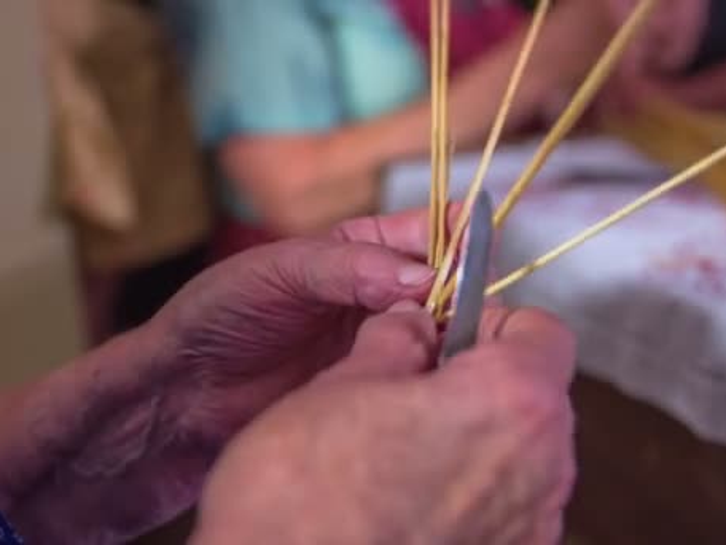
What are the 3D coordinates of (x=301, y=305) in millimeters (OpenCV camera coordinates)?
(-26, 14, 475)

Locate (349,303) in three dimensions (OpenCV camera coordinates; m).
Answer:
(-0.01, 0.01, 0.45)

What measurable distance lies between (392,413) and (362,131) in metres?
0.71

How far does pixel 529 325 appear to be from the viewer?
391 mm

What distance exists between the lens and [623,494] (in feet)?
2.10

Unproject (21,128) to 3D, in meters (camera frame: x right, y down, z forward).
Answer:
(-0.38, -0.16, 1.21)

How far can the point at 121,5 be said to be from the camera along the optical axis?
4.15 feet

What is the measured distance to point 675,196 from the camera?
72 centimetres

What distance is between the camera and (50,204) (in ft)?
4.16

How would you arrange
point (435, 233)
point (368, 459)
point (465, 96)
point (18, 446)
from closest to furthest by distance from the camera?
1. point (368, 459)
2. point (435, 233)
3. point (18, 446)
4. point (465, 96)

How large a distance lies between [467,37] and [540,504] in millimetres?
762

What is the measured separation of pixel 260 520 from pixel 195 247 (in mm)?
1040

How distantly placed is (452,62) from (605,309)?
0.47m

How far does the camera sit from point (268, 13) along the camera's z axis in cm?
103

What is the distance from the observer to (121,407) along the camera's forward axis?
0.55 metres

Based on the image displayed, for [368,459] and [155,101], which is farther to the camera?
[155,101]

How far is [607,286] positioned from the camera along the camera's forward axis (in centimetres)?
64

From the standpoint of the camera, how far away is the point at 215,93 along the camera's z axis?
104 centimetres

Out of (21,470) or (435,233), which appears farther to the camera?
(21,470)

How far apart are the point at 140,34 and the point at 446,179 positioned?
0.89m

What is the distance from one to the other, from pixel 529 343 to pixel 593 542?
31 centimetres

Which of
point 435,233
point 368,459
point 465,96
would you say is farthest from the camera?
point 465,96

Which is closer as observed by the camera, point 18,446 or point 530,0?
point 18,446
